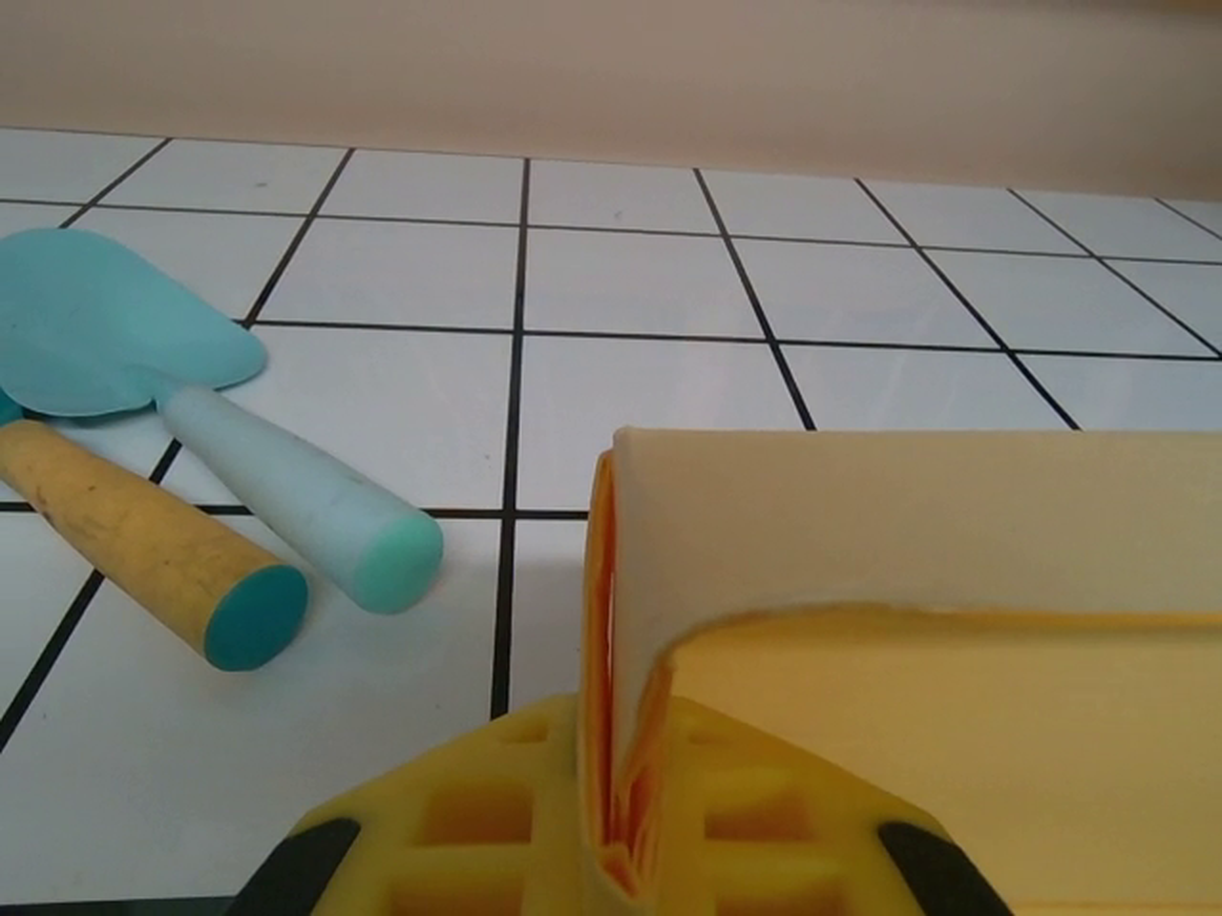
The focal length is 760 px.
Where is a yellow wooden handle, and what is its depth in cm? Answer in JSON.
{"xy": [210, 582], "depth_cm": 15.5}
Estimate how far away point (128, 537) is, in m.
0.166
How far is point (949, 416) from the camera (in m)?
0.267
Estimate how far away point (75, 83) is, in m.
0.432
